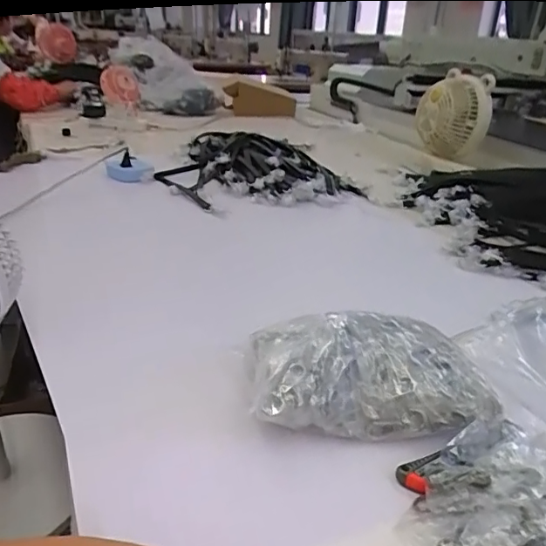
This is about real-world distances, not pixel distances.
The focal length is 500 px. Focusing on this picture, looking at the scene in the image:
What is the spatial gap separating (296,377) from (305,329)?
0.062 meters

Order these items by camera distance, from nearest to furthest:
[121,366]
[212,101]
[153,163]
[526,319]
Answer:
[526,319], [153,163], [121,366], [212,101]

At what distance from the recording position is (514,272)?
874 millimetres

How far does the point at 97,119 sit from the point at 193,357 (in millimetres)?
945

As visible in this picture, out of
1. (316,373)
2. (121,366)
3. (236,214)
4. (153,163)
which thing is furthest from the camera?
(121,366)

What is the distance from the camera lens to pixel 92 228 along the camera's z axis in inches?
49.86

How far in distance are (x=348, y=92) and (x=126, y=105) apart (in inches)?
37.29

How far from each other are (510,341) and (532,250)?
0.411 metres

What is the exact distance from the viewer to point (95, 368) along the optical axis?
1.518 meters

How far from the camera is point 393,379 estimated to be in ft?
1.645

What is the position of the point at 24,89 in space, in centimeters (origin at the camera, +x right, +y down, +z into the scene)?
(-105.1, -77.8, 213.3)

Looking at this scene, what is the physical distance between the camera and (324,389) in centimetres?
48.4

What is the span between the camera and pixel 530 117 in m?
1.890

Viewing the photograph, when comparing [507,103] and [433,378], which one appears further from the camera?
[507,103]

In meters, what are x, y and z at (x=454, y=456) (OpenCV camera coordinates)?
(0.165, 0.167, 0.457)

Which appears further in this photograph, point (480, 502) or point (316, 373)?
point (316, 373)

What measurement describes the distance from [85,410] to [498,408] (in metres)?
1.367

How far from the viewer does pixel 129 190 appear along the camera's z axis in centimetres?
129.0

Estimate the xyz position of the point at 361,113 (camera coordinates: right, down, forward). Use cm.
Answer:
(33.9, -60.9, 192.7)

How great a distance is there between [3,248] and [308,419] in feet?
1.301

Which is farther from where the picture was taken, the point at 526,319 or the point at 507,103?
the point at 507,103

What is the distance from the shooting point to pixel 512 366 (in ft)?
1.828

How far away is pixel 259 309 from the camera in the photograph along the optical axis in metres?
1.450
